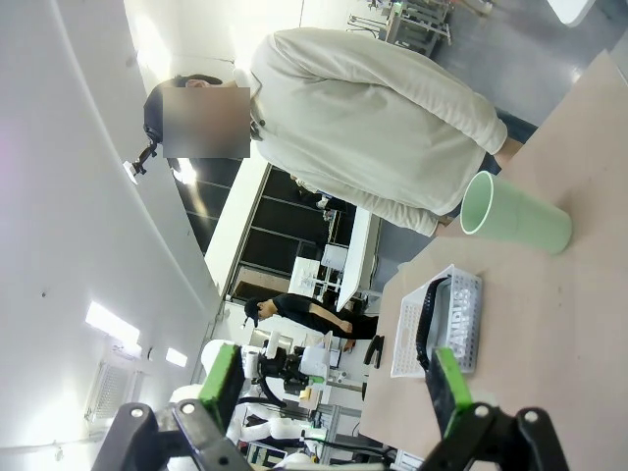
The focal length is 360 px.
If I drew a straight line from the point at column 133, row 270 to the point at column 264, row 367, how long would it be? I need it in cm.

~226.4 cm

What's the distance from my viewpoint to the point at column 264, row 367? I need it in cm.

~91.8 cm

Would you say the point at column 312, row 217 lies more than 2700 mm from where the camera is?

yes

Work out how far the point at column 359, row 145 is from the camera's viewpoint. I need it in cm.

~81.2 cm

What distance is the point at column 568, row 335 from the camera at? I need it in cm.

~37.4 cm

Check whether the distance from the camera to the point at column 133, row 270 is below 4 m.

yes

